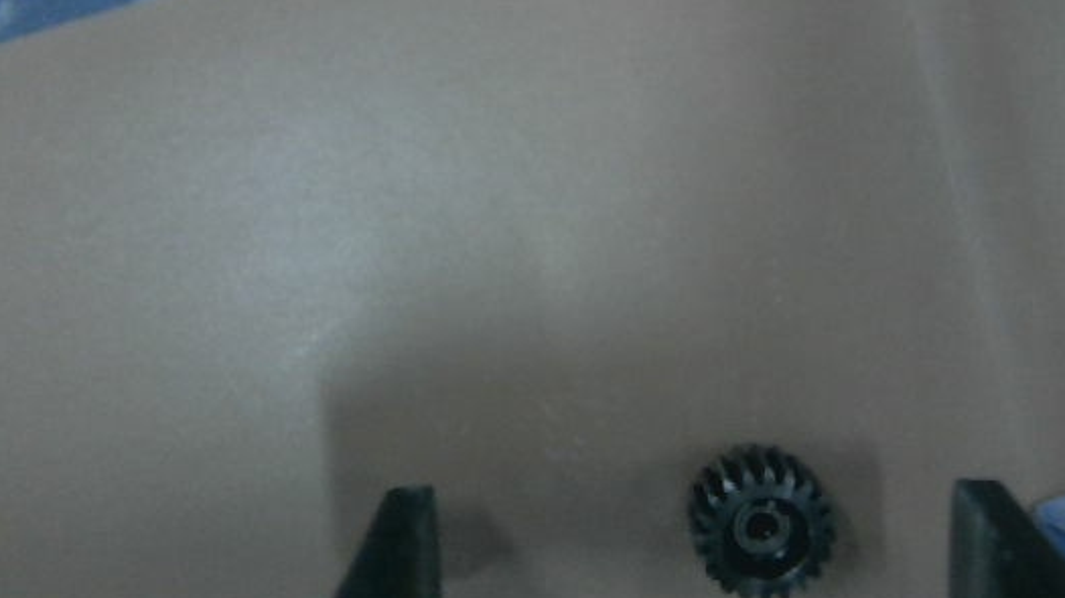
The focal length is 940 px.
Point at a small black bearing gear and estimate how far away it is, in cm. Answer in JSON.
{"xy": [757, 511], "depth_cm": 14.8}
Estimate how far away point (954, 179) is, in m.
0.151
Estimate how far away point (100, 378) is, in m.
0.148
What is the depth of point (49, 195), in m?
0.144
